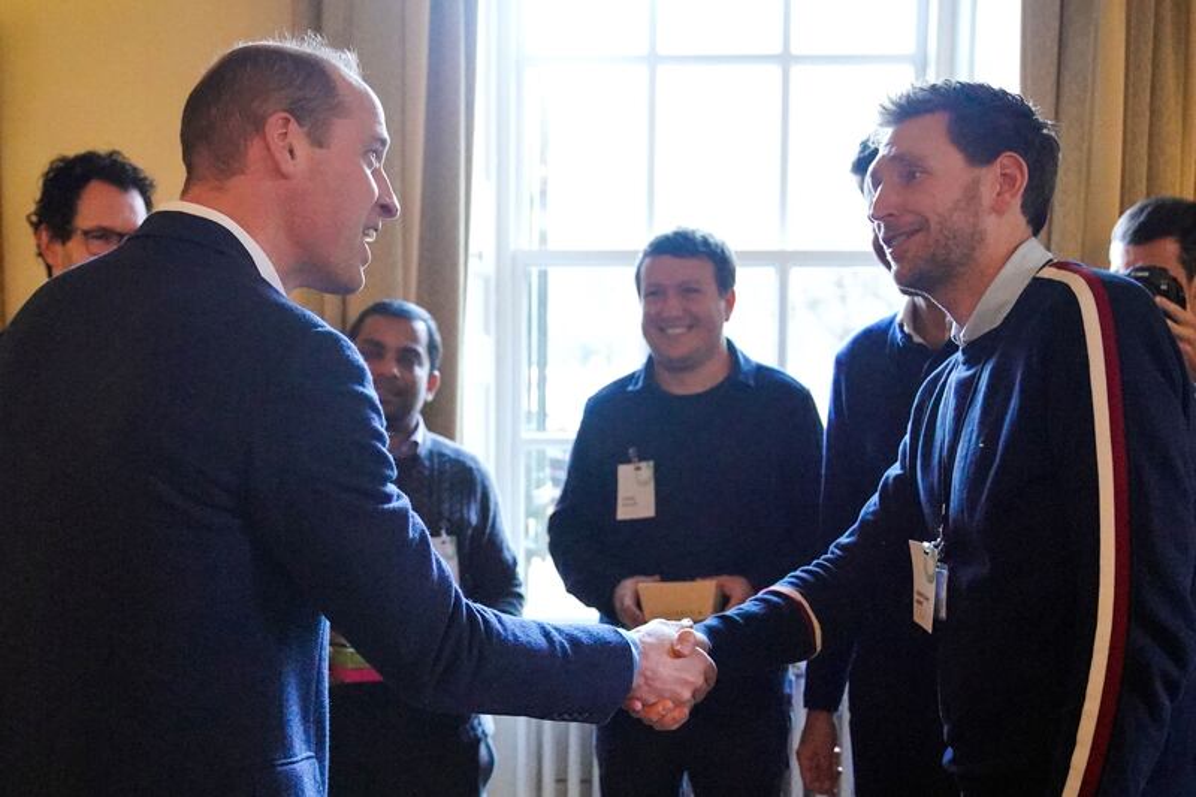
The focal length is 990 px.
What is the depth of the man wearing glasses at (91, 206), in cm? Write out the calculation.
Edges: (32, 234), (152, 179)
Physical size ≈ 30.6 cm
Size in the image = √((152 - 32)² + (234 - 179)²) = 132 px
Depth = focal length × physical size / size in the image = 990 × 30.6 / 132 = 229.5 cm
